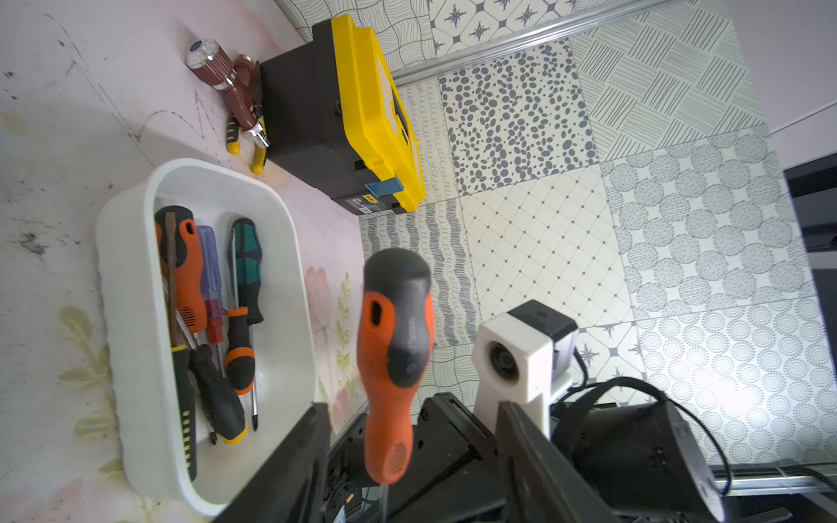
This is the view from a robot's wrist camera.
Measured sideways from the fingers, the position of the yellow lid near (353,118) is 7.4 centimeters left.
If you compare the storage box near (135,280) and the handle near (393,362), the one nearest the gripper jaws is the handle.
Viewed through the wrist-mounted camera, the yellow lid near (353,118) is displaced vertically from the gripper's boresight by 6.5 centimeters up.
